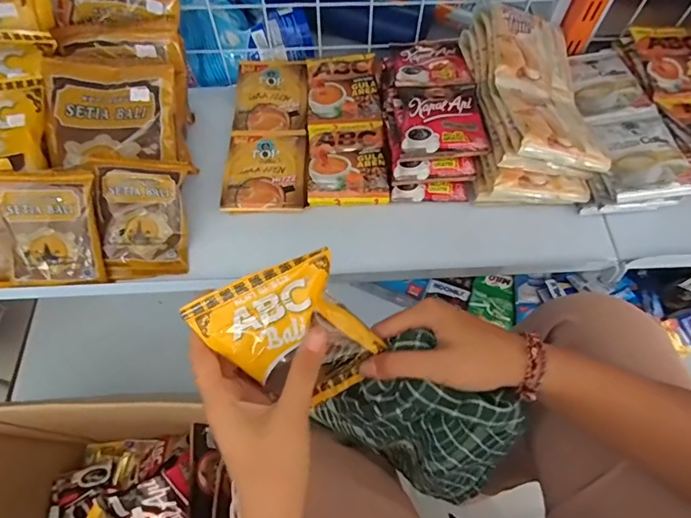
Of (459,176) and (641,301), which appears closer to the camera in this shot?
(459,176)

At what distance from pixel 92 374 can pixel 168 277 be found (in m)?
0.580

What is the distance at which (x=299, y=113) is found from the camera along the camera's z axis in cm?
54.4

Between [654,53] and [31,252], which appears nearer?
[31,252]

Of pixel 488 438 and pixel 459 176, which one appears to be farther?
pixel 459 176

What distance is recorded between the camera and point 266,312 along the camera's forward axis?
279mm

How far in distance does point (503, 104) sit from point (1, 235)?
1.706ft

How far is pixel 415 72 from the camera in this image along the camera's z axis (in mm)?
509

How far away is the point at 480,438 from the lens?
346mm

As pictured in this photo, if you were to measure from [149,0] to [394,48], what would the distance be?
0.275 meters

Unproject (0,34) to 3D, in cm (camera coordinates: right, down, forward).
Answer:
(-35.1, -22.9, 45.8)

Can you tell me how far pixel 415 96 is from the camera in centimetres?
46.9

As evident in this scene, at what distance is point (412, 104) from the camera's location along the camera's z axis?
463 mm

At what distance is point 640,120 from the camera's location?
1.578 feet

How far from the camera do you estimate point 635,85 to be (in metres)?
0.508

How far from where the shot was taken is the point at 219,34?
54.3 cm

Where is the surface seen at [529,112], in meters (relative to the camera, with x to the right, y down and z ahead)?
(0.185, -0.146, 0.446)

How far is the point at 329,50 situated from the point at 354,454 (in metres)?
0.475

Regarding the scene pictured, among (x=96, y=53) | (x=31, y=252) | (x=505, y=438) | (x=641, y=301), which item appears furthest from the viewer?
(x=641, y=301)

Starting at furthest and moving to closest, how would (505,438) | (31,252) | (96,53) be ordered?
(96,53) → (31,252) → (505,438)

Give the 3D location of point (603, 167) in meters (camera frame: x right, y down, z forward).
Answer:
(0.264, -0.094, 0.457)

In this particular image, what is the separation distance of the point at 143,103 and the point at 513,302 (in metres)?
0.680

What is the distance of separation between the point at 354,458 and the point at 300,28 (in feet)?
1.602
